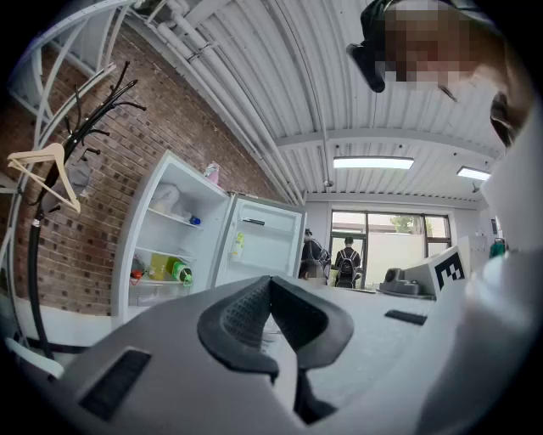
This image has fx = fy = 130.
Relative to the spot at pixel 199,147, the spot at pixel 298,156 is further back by 3.6 ft.
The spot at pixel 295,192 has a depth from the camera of 9.2 ft.
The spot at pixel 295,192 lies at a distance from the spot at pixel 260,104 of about 6.0 ft.
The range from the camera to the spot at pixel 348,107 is 3.9 ft.
